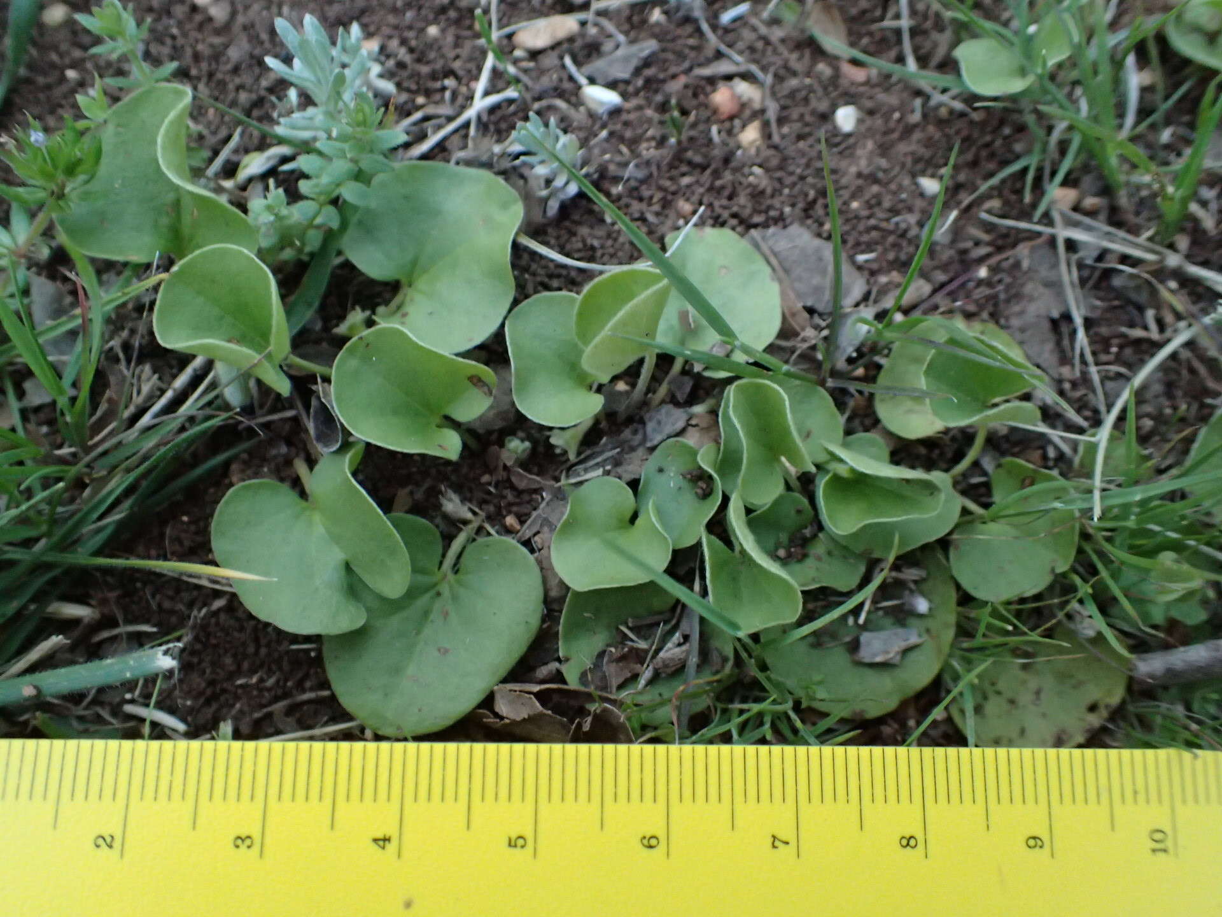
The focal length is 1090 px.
### Let me know the depth of the green leaf with wavy edge located at column 438, row 633. No need to be exact. Don't use digits.
Eighty-three millimetres.

### What is the distance between the camera and the small stone on soil located at column 620, row 62? No need to be exact. Don't use digits.
Ninety-four millimetres.

### In this picture, how far from the camera is point column 147, row 594? No need to be exact. Don't use digits.
Eighty-six millimetres.

### How distant is the small stone on soil located at column 620, row 62 from the green leaf with wavy edge located at column 438, row 633? No need to be exact. Don't use digits.
Fifty-one millimetres.

### dist point column 940, row 659 to point column 147, row 594? No need to be exact. Don't use digits.
Sixty-two millimetres.

### Depth to point column 139, row 347, please. No need to be exact. Don't use digits.
Eighty-nine millimetres.

### how far between point column 902, row 555 and point column 139, row 347
No need to be exact. Don't use digits.
Sixty-four millimetres.

